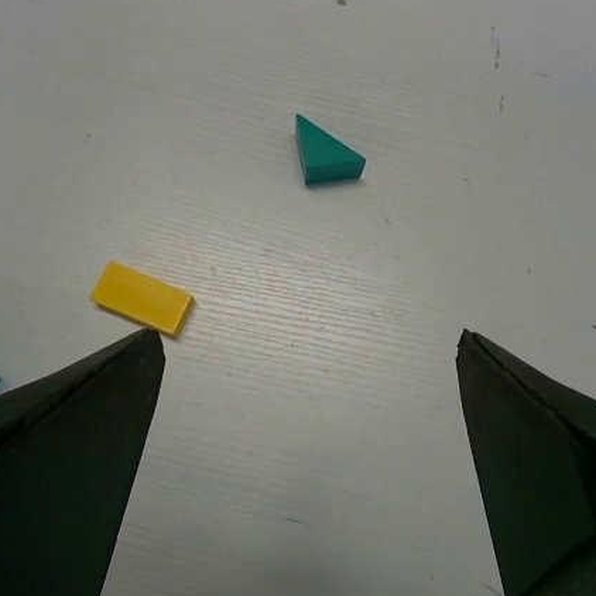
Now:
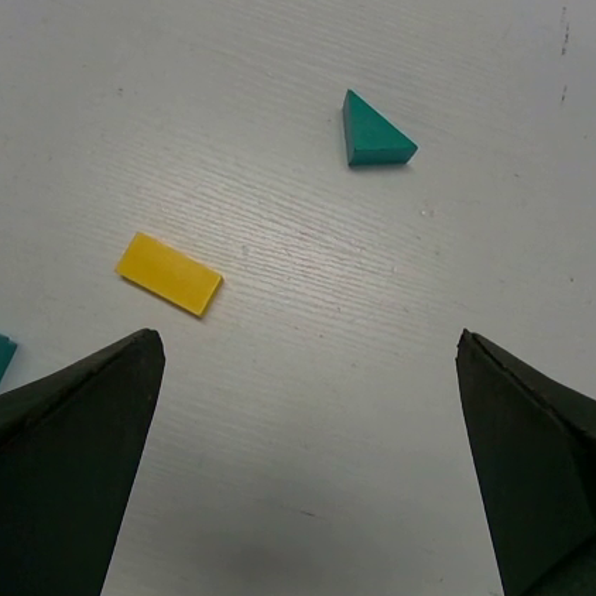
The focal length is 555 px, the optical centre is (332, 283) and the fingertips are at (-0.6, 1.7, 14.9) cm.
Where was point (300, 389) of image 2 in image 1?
[275, 398]
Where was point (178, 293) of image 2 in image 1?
[151, 315]
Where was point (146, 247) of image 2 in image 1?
[118, 275]
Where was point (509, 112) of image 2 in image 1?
[451, 123]
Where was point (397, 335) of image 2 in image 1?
[366, 338]
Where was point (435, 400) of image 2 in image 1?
[408, 398]
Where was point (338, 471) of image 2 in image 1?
[320, 476]
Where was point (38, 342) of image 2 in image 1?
[20, 374]
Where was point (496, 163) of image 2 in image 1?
[444, 170]
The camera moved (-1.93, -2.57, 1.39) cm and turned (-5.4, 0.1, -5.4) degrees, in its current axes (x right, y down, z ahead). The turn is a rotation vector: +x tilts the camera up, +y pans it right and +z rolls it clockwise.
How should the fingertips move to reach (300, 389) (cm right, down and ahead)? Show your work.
In image 1: (275, 398)
Lens distortion: small
Corrected for the turn = (275, 398) rotated by (5.4, -0.1, 5.4) degrees = (267, 339)
Parallax in y = 339 − 389 = -50 px
Pixels from centre = 339 − 283 = 56 px
Depth = (focal length × move down − pixels from centre × move ahead) / parallax = (555 × (-2.57) − 56 × 1.39) / (-50) = (-1426.35 − 77.84) / (-50) = -1504.19 / (-50) = 30.1 cm
Right of the camera = (x − centre x) × depth / focal length = (300 − 332) × 30.1 / 555 = -1.7 cm
Down from the camera = (y − centre y) × depth / focal length = (389 − 283) × 30.1 / 555 = 5.7 cm
From the fingertips = (right, down, depth) − fingertips = (-1.7, 5.7, 30.1) − (-0.6, 1.7, 14.9) = (-1.1, 4.0, 15.2) cm
Between the fingers? no
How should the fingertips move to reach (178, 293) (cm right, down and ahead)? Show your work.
In image 1: (151, 315)
Lens distortion: small
Corrected for the turn = (151, 315) rotated by (5.4, -0.1, 5.4) degrees = (150, 245)
Parallax in y = 245 − 293 = -48 px
Pixels from centre = 245 − 283 = -38 px
Depth = (focal length × move down − pixels from centre × move ahead) / parallax = (555 × (-2.57) − (-38) × 1.39) / (-48) = (-1426.35 − (-52.82)) / (-48) = -1373.53 / (-48) = 28.6 cm
Right of the camera = (x − centre x) × depth / focal length = (178 − 332) × 28.6 / 555 = -7.9 cm
Down from the camera = (y − centre y) × depth / focal length = (293 − 283) × 28.6 / 555 = 0.5 cm
From the fingertips = (right, down, depth) − fingertips = (-7.9, 0.5, 28.6) − (-0.6, 1.7, 14.9) = (-7.3, -1.2, 13.7) cm
Between the fingers? no
